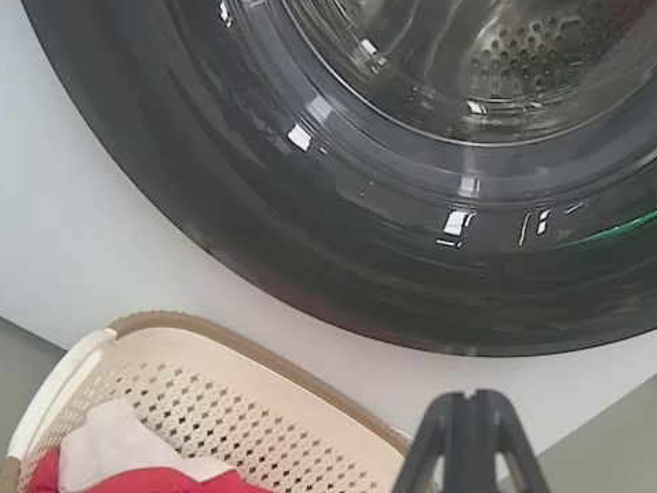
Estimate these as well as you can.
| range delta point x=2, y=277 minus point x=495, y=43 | 12.8 centimetres. |
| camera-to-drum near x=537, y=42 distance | 41.8 centimetres. |
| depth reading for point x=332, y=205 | 45.6 centimetres. |
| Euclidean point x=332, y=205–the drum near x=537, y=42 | 16.5 centimetres. |
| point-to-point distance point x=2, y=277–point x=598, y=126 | 44.5 centimetres. |
